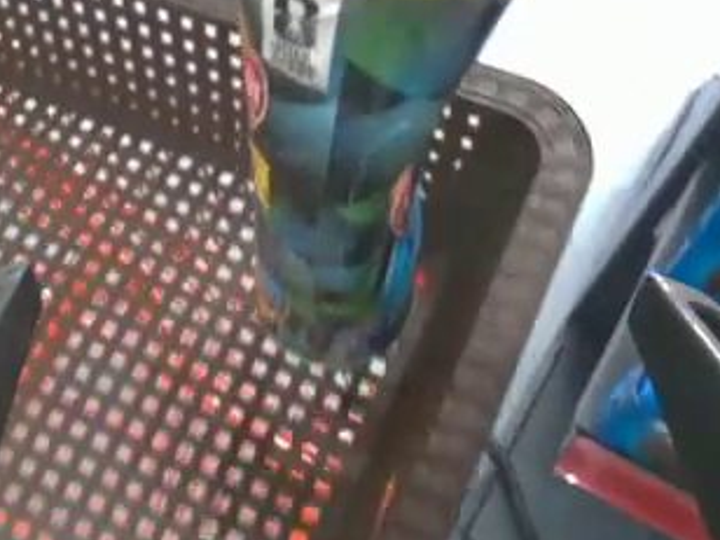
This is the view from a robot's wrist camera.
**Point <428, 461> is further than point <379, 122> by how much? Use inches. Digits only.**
2.3

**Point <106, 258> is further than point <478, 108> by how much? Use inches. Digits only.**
2.4

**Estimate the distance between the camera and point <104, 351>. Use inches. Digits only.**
12.2

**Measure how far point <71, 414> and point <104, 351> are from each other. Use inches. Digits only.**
1.2

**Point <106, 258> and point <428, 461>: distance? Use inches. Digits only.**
7.1

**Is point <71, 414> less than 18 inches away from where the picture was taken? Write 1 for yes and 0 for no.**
1

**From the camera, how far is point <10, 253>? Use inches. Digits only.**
12.9

